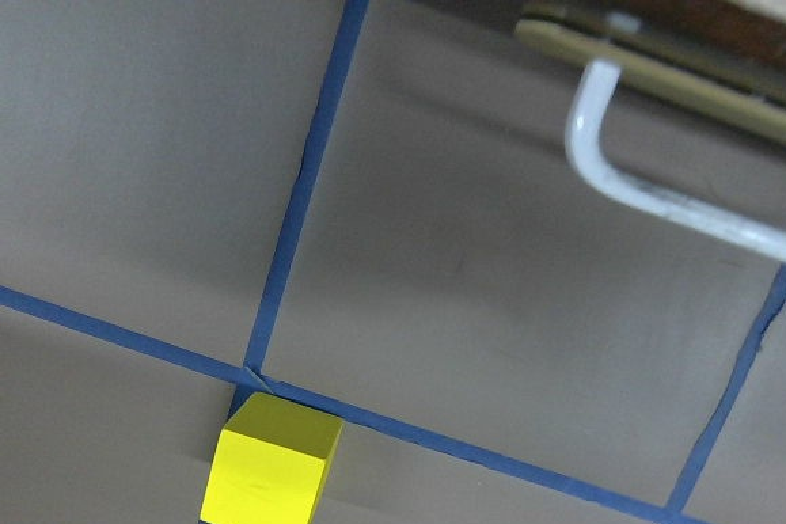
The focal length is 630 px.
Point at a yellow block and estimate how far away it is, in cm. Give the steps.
Location: (276, 447)
Endpoints: (216, 451), (324, 485)
Size in the image = √((324 − 216)² + (485 − 451)²) = 113 px
Actual size ≈ 5.1 cm
Depth = focal length × actual size / size in the image = 630 × 5.1 / 113 = 28.4 cm
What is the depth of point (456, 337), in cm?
32.0
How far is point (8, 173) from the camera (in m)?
0.306
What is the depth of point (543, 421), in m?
0.328
